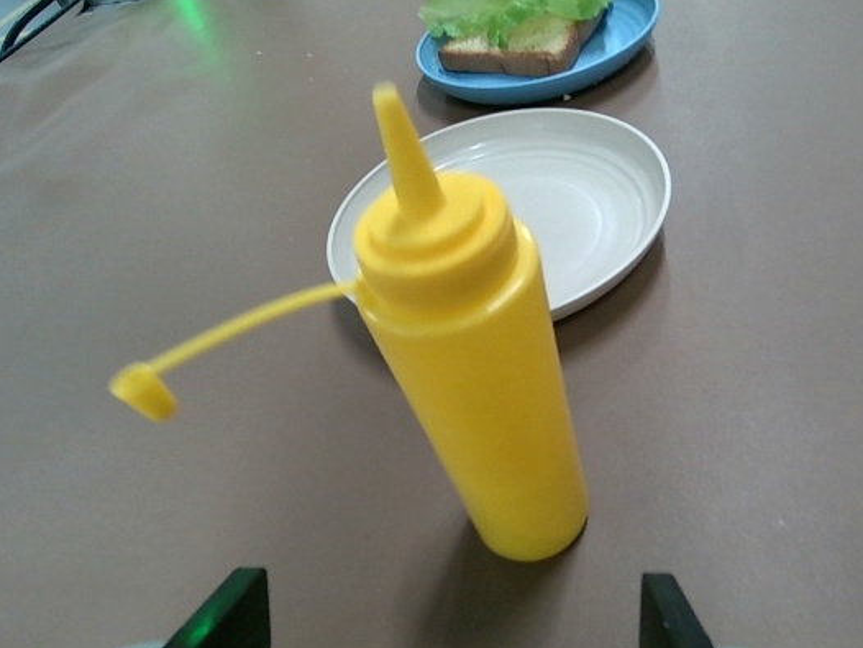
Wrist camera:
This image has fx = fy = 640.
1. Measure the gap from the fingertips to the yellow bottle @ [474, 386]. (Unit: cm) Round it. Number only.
5
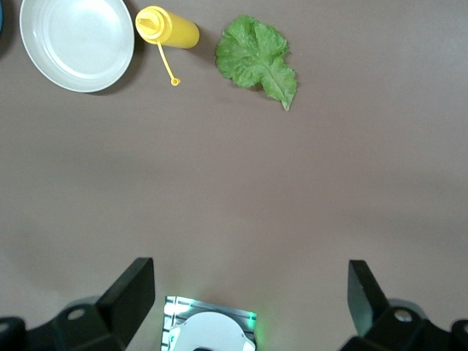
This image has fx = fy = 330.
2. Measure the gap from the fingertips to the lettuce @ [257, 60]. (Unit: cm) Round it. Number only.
45
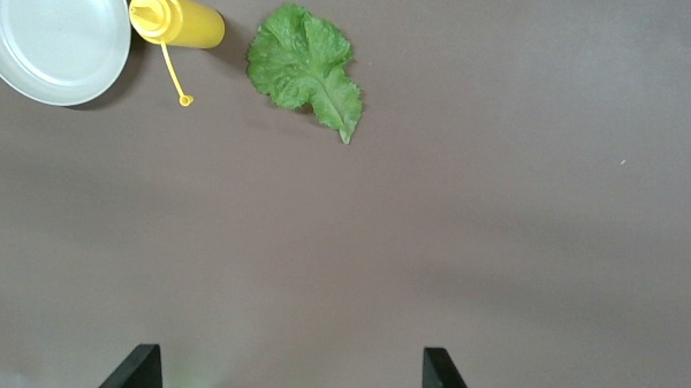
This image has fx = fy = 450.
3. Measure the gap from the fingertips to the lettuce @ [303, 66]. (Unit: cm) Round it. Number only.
42
